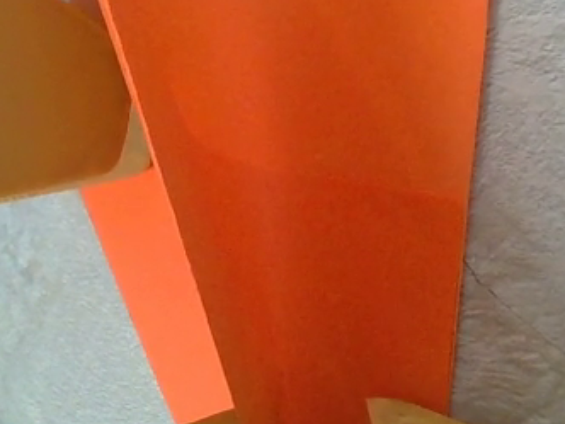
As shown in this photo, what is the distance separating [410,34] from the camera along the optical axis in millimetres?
89

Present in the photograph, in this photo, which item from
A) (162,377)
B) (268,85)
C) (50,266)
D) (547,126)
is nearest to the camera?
(547,126)

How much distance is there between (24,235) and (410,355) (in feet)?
0.340

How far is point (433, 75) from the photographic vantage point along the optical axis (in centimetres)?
8.8

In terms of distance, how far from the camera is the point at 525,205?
0.081 meters

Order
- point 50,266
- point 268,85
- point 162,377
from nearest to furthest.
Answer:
point 268,85 → point 162,377 → point 50,266

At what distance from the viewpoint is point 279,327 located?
0.333ft

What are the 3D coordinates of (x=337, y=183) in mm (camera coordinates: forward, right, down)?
(96, 8, -4)

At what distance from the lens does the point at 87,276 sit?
0.468ft

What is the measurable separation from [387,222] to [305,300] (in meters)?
0.018

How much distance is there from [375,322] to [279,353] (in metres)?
0.016

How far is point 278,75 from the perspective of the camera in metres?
0.100

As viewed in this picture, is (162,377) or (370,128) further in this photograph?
(162,377)

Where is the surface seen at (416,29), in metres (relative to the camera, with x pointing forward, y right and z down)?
(0.089, 0.018, -0.025)

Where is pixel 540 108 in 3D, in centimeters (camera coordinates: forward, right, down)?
(7.9, 3.1, -1.3)

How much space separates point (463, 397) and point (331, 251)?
0.089 feet

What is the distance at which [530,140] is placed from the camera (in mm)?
80

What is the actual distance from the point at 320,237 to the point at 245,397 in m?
0.025

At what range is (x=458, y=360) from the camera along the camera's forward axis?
0.288 ft

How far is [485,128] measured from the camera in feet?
0.274

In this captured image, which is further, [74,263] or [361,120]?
[74,263]

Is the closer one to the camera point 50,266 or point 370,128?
point 370,128
